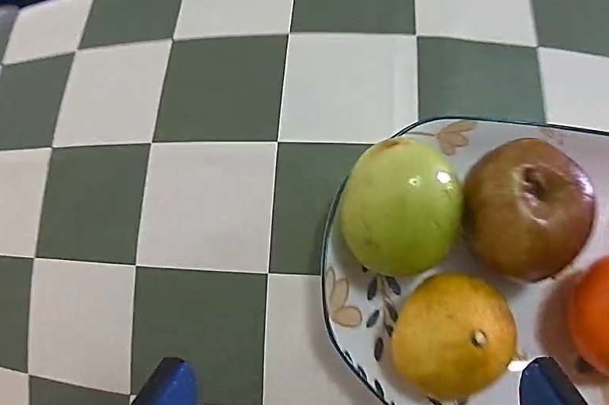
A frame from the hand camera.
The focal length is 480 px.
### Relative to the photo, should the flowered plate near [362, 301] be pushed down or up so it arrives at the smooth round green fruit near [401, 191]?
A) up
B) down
A

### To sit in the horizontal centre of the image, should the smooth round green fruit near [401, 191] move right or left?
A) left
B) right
A

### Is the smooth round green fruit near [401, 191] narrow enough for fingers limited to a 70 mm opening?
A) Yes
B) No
A

